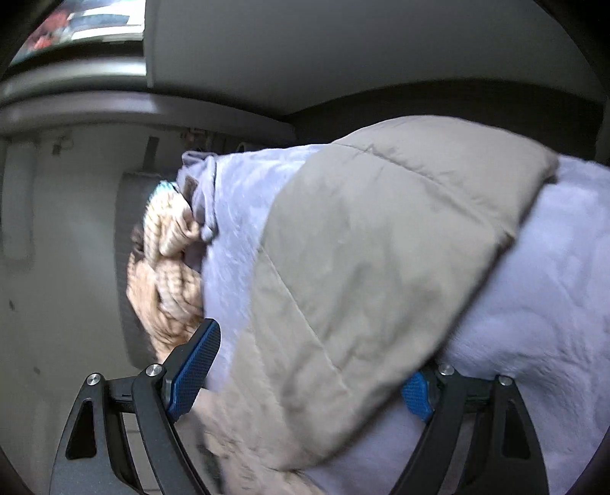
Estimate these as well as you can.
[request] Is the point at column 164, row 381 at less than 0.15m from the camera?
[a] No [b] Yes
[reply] b
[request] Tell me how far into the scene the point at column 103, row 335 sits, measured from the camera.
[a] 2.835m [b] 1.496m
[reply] b
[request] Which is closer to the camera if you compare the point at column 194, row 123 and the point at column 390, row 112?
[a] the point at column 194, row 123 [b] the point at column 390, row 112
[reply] b
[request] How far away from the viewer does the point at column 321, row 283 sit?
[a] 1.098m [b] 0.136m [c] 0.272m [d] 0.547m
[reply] b
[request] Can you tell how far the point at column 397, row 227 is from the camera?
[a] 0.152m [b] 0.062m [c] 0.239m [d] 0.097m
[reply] d
